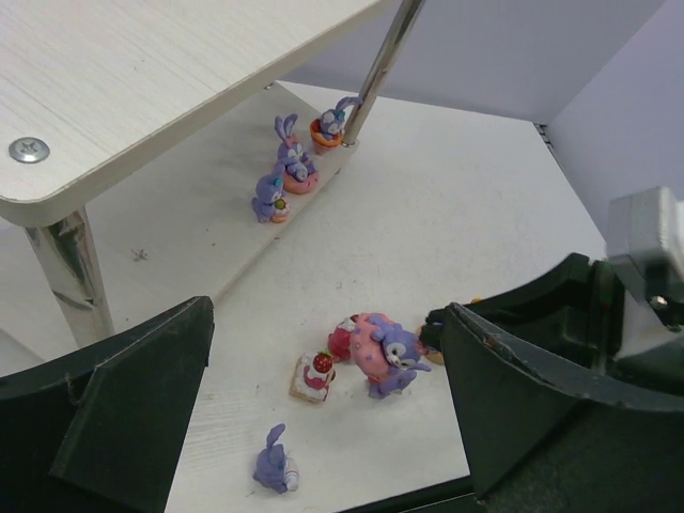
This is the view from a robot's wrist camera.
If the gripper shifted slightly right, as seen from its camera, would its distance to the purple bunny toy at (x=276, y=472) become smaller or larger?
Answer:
Larger
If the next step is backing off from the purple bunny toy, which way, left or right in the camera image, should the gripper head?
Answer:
Right
